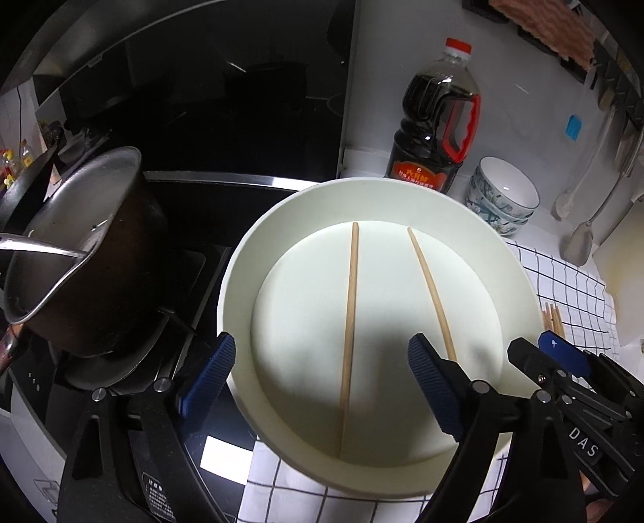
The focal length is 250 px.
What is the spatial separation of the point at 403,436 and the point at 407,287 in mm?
147

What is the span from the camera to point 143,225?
148mm

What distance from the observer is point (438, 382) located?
78 millimetres

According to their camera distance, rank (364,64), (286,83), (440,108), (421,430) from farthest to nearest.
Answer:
(364,64) > (286,83) > (440,108) > (421,430)

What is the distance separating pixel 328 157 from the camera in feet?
1.058

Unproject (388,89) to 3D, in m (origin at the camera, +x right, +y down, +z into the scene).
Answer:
(0.100, -0.270, 0.290)

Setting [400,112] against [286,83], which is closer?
[286,83]

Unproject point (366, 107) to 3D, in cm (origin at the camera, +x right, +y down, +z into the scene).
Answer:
(6.9, -25.4, 32.4)

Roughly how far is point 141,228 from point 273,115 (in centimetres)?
23.2

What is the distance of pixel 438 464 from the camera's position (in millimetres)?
135

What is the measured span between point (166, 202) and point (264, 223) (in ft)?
0.845

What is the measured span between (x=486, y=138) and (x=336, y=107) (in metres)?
0.261

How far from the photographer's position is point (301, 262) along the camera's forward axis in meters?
0.255

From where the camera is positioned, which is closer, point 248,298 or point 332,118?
point 248,298

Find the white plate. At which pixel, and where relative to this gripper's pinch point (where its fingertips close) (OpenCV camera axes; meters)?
(241,281), offset (-0.066, -0.025, 0.065)

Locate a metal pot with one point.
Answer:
(80, 257)

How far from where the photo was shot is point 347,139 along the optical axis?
1.239 feet

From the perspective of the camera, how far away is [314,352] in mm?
203

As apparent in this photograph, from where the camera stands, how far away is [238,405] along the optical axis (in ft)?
0.404
